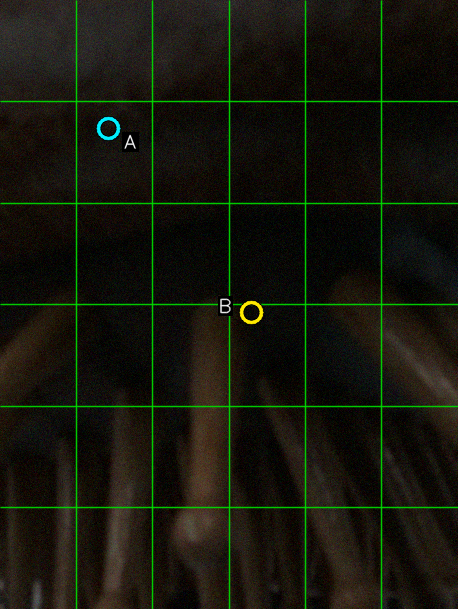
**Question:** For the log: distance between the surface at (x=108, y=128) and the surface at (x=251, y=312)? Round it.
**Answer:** 2cm.

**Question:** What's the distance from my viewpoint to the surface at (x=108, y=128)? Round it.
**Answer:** 5cm.

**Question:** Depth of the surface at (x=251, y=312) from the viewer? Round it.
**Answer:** 7cm.

